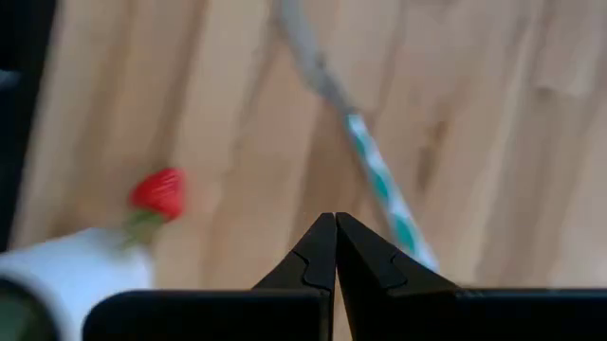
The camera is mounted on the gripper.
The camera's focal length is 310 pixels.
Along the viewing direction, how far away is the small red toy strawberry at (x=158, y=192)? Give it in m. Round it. 0.18
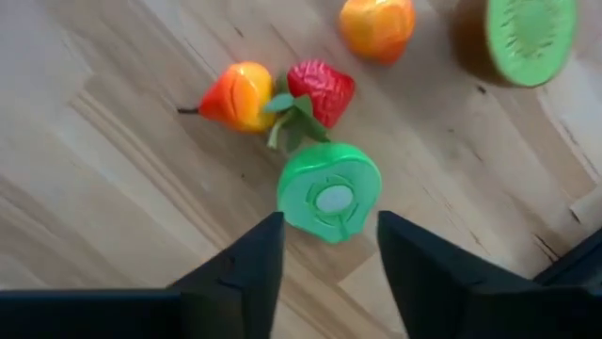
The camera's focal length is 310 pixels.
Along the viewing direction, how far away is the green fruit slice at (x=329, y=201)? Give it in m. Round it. 0.13
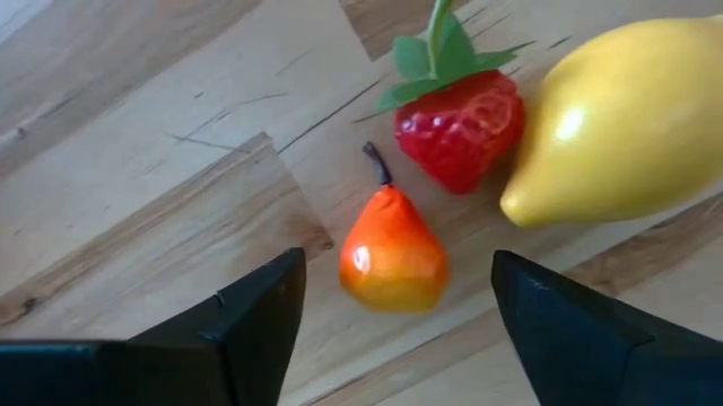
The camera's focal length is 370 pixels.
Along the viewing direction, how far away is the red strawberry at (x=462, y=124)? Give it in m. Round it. 0.08
